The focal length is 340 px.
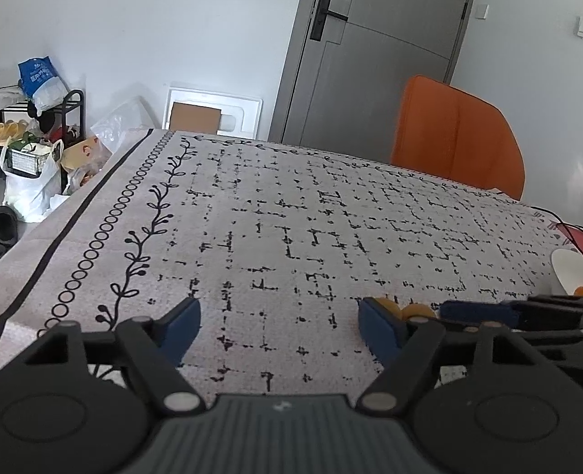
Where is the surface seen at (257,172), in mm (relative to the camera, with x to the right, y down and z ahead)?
(-38, -71, 367)

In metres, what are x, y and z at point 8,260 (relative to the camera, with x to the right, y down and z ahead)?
(-0.197, 0.019, 0.174)

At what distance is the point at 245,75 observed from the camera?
4.851 feet

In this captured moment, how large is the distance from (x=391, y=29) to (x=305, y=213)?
5.097ft

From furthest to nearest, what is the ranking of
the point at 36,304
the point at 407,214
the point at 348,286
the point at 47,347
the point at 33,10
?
the point at 33,10 > the point at 407,214 > the point at 348,286 > the point at 36,304 > the point at 47,347

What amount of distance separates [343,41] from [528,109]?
2.986ft

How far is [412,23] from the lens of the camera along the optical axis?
137.9cm

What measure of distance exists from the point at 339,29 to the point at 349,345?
1.60 m

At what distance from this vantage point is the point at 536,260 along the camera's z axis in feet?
1.18

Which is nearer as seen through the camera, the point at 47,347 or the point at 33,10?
the point at 47,347

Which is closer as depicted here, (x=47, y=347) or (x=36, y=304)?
(x=47, y=347)

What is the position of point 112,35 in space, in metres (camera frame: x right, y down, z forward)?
(-0.872, -0.976, 1.257)

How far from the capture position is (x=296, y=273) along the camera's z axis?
235 mm

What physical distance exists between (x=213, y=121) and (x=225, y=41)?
40.3 centimetres

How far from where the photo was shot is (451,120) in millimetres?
755

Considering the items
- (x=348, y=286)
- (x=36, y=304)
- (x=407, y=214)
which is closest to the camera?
(x=36, y=304)

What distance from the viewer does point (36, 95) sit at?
3.720 feet

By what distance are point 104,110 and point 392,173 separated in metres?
1.59

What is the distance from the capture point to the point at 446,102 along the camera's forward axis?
73.8cm

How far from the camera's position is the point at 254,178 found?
1.147 feet

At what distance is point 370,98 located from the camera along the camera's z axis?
1.59 m

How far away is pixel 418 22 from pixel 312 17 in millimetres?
557

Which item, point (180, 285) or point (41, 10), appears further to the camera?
point (41, 10)
